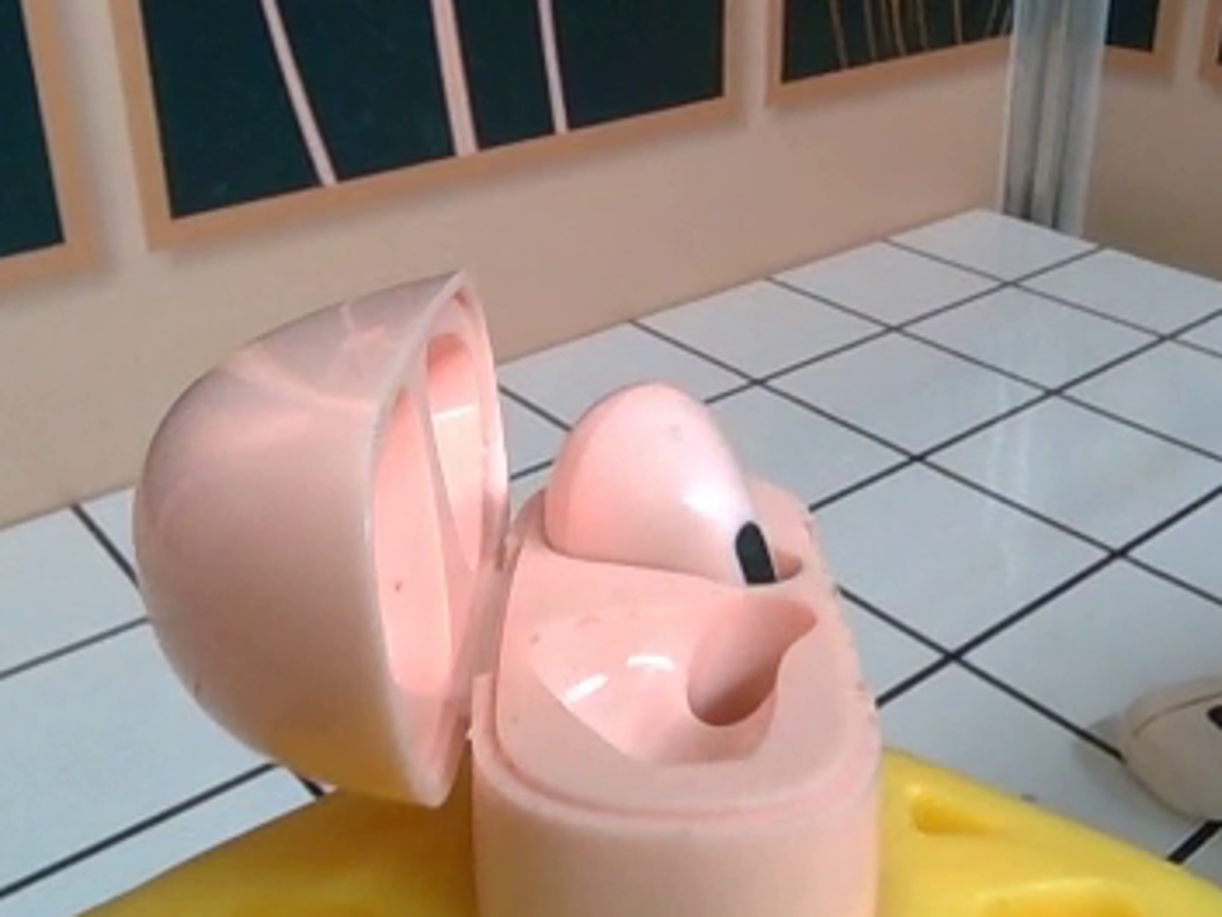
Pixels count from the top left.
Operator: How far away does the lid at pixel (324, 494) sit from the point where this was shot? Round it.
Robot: I'd say 6 cm.
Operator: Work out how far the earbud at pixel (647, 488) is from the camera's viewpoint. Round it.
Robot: The earbud at pixel (647, 488) sits about 9 cm away.
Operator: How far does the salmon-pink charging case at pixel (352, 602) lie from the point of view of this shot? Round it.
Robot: 6 cm or so.
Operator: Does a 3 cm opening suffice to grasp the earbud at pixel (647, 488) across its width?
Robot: yes
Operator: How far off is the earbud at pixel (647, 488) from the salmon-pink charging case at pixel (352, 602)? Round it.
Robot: About 3 cm apart.
